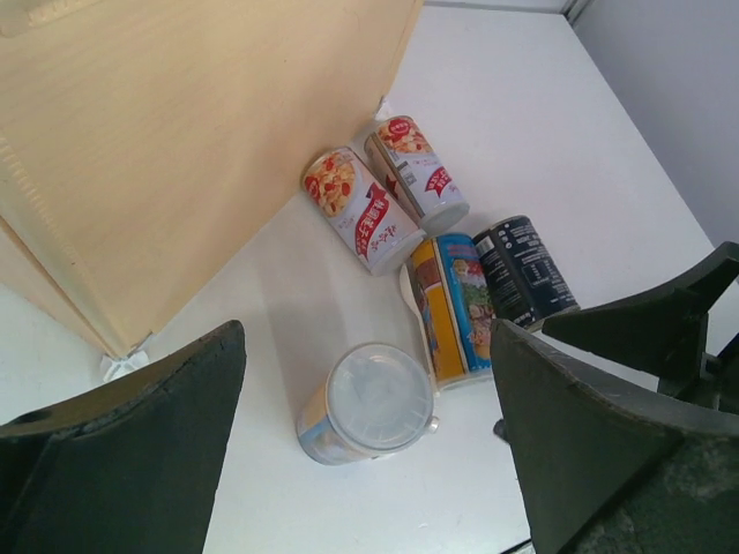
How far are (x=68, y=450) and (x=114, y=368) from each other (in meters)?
0.322

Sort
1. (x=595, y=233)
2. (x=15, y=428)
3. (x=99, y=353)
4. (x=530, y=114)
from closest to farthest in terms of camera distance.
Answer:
1. (x=15, y=428)
2. (x=99, y=353)
3. (x=595, y=233)
4. (x=530, y=114)

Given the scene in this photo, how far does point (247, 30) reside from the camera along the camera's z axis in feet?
0.719

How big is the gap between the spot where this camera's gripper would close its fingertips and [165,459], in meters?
0.073

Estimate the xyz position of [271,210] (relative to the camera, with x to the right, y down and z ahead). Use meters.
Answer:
(-0.098, -0.065, 0.435)

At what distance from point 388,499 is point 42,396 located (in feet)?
0.928

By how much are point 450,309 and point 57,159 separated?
311 mm

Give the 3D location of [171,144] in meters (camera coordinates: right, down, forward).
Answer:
(-0.100, -0.066, 0.223)

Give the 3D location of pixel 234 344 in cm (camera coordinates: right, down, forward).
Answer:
(-4.3, 2.1, 13.9)

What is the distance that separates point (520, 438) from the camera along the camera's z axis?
12.0 centimetres

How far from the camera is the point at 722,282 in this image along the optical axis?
0.800 ft

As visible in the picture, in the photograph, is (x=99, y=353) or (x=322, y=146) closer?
(x=99, y=353)

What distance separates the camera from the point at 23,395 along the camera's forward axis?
33.3 centimetres

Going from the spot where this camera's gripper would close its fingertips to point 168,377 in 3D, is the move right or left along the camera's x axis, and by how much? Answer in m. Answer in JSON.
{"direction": "left", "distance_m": 0.042}

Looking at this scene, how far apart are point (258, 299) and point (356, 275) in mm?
100

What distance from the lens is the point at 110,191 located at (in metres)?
0.202

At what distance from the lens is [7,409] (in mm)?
327

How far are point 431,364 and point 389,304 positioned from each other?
0.243 feet

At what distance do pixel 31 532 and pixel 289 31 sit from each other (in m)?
0.261

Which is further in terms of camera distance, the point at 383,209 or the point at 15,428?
the point at 383,209

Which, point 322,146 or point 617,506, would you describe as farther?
point 322,146

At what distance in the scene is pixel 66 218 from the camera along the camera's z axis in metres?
0.188

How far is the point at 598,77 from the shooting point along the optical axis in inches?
29.43

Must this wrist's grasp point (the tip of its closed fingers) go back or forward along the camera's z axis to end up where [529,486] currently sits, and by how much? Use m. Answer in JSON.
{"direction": "back", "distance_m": 0.035}

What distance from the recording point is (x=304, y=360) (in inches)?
15.91

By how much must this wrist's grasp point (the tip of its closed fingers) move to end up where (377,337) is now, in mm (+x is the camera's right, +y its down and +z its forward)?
(6, 39, 284)

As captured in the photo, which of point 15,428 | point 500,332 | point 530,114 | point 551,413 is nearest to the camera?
point 15,428
